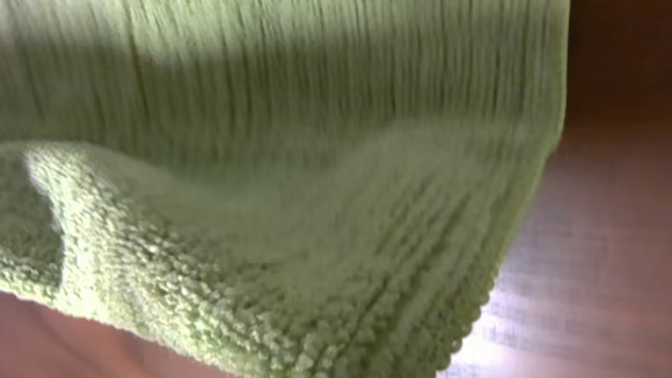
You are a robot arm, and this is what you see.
**Is pixel (641, 252) more than 30 centimeters from where the picture was taken? Return a boolean.**
False

**Report the depth value at pixel (384, 125).**
About 12.9 centimeters.

**distance pixel (571, 207) and pixel (355, 10)**
About 8.1 centimeters.

**I want to know how far pixel (571, 207) is from the camera.**
About 11.7 centimeters.

**What's the distance from my viewpoint to pixel (473, 58)?**
About 11.4 centimeters.

